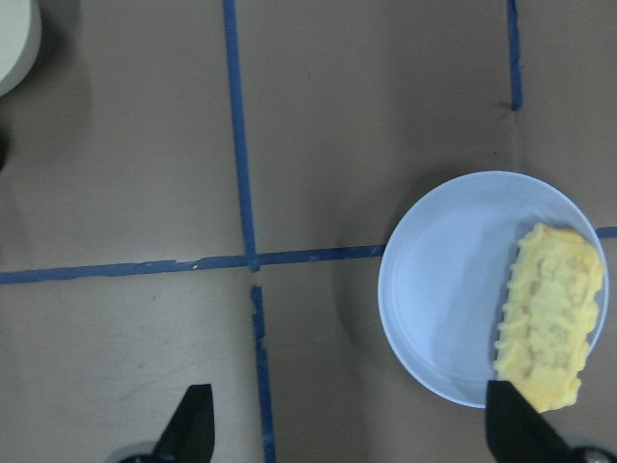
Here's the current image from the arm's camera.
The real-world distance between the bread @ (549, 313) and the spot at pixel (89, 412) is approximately 42.5 cm.
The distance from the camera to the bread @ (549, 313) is 37.6 cm.
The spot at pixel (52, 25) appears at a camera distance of 40.6 cm.
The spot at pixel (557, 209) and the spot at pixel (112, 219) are 40.8 cm apart.
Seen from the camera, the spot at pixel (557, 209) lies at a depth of 40.3 cm.
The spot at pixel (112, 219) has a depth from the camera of 41.4 cm.
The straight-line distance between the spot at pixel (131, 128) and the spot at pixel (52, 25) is 11.8 cm.
